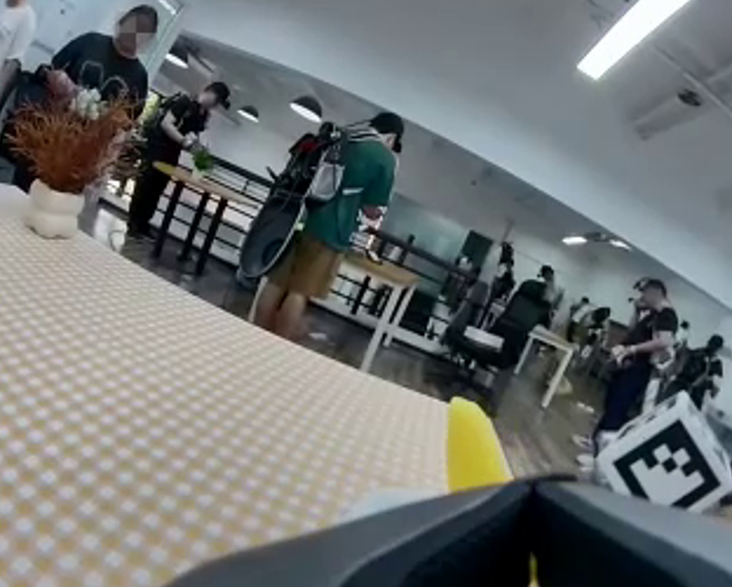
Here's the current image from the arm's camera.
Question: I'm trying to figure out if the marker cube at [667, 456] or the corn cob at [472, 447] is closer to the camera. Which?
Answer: The marker cube

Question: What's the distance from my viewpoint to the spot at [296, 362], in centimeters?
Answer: ~59.8 cm

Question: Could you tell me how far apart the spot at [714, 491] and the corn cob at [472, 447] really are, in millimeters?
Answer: ~175 mm

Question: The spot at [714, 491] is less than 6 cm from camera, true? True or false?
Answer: False

